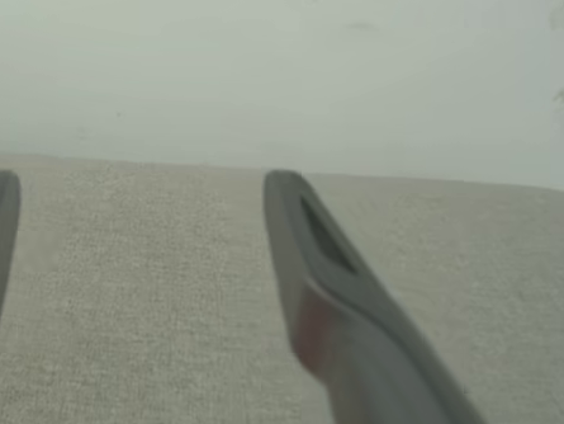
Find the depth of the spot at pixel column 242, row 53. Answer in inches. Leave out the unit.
23.1
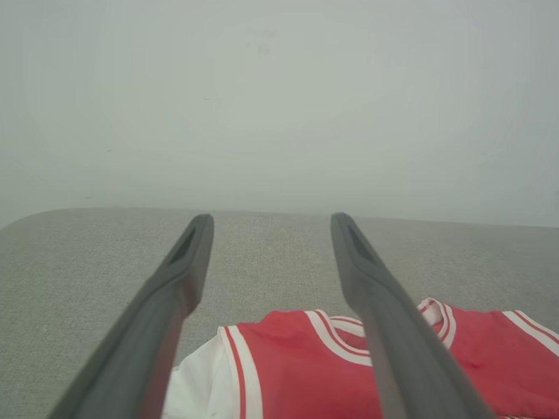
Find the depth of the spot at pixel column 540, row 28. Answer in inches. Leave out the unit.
21.0
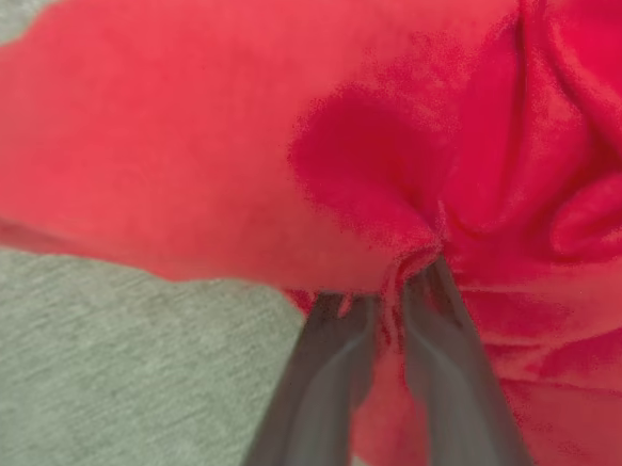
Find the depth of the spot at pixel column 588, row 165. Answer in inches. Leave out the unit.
3.9
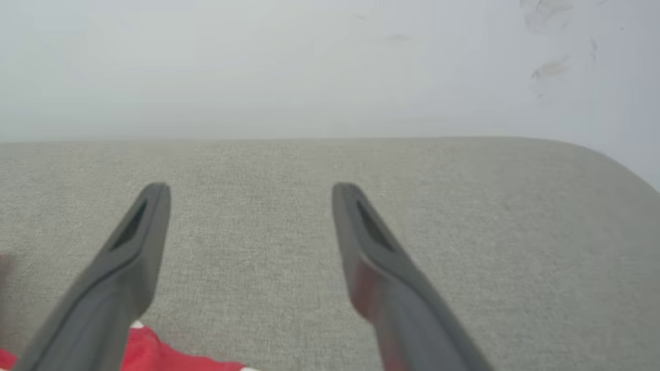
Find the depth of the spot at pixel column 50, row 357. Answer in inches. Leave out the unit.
2.2
